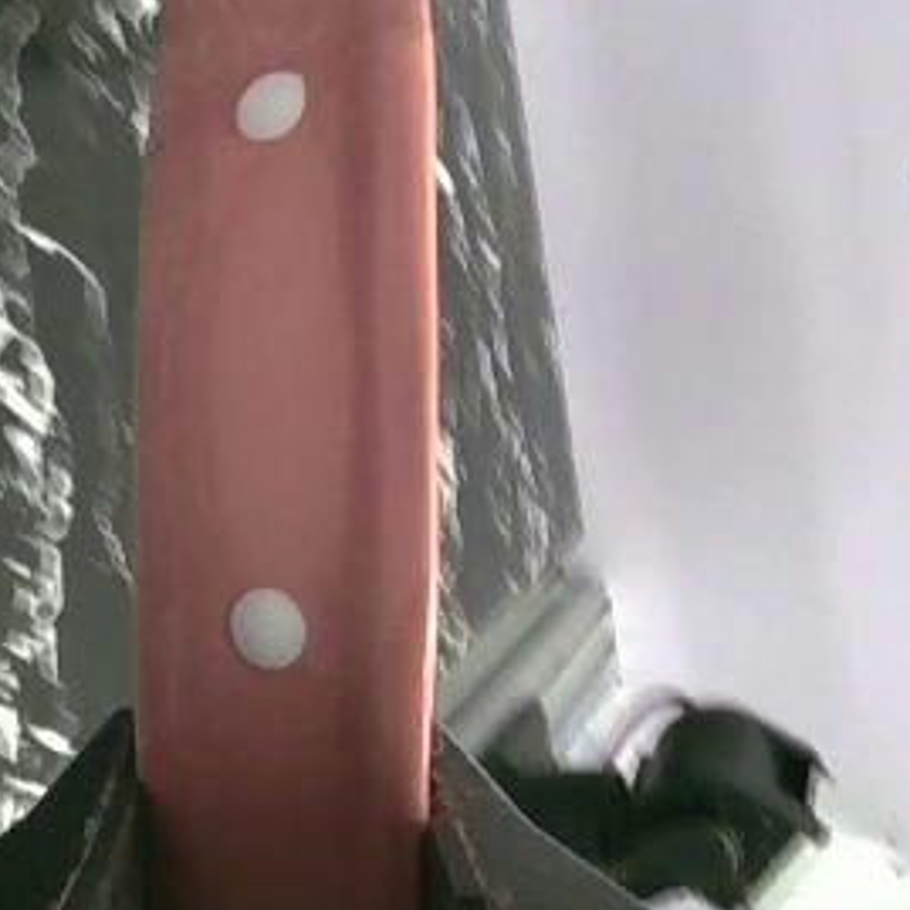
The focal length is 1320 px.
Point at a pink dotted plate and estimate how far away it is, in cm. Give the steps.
Position in the image: (289, 180)
Endpoints: (140, 507), (438, 507)
Span in pixels = 438 - 140 = 298 px
Actual span: about 2.3 cm
Depth = focal length * actual span / span in pixels = 1320 * 2.3 / 298 = 10.2 cm
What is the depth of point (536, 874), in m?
0.090
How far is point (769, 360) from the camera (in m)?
0.836
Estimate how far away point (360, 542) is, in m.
0.100
